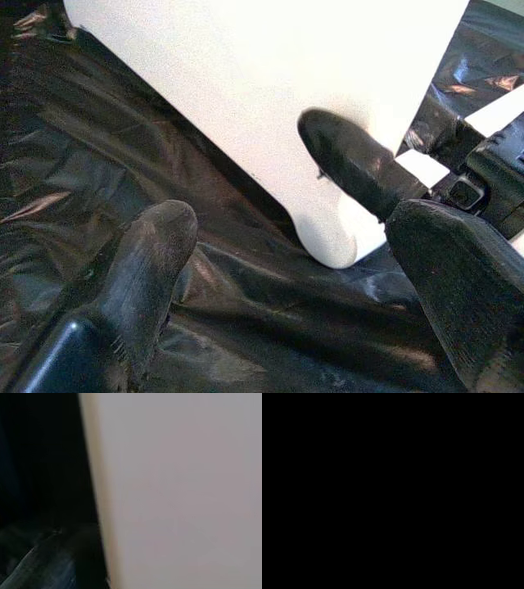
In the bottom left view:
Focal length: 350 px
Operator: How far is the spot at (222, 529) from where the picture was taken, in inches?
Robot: around 2.6 in
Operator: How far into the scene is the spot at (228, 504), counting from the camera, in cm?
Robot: around 6.5 cm
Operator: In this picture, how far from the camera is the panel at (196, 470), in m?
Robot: around 0.064 m
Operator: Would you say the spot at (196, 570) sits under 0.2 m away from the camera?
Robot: yes
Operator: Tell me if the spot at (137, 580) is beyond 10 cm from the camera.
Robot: no
